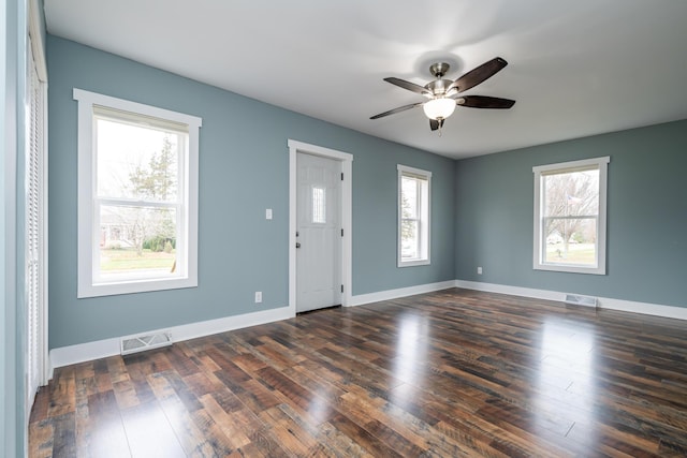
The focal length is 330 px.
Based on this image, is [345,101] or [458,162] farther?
[458,162]

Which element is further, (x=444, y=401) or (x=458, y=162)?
(x=458, y=162)

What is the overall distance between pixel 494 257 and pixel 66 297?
6052 millimetres

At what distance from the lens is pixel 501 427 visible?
182 centimetres

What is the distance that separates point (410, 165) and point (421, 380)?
4.03m

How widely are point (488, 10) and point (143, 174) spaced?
3.10 metres

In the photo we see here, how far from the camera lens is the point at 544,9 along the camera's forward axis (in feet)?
7.25

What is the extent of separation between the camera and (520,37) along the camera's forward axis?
251 centimetres

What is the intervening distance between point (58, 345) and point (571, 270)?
633cm

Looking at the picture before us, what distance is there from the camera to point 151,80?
10.0 feet

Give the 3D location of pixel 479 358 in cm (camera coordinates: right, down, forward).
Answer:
(115, 110, 281)

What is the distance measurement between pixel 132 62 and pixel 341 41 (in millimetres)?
1888

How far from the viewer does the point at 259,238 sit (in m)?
3.80

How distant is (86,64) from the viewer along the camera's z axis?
2725mm

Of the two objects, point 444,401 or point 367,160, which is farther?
point 367,160

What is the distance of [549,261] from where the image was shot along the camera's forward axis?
5.48m

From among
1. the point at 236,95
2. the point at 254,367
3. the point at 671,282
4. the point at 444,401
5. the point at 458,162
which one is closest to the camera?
the point at 444,401

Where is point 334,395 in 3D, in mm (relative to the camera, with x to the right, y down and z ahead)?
(-60, 1087, 2168)

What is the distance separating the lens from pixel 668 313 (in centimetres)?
433

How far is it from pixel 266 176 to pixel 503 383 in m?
3.05

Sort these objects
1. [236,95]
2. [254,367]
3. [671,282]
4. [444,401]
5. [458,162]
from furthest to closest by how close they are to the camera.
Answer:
[458,162]
[671,282]
[236,95]
[254,367]
[444,401]

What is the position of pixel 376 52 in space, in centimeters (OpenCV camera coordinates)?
(27, -148, 277)

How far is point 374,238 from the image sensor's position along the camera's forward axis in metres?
5.13
